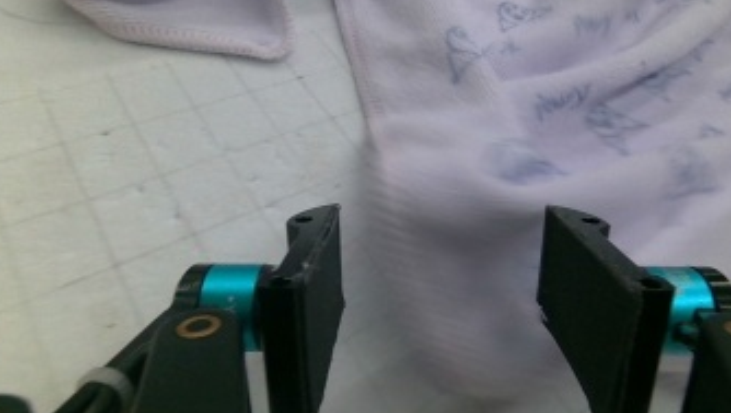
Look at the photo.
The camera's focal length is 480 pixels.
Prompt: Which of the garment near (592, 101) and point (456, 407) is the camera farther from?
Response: The garment near (592, 101)

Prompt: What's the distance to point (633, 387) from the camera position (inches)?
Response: 2.6 inches

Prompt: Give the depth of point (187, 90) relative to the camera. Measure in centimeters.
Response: 16.8 centimeters

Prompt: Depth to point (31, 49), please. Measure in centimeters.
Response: 16.9 centimeters

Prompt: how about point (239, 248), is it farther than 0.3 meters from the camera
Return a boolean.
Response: False

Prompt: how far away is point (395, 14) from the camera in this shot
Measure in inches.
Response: 7.7 inches

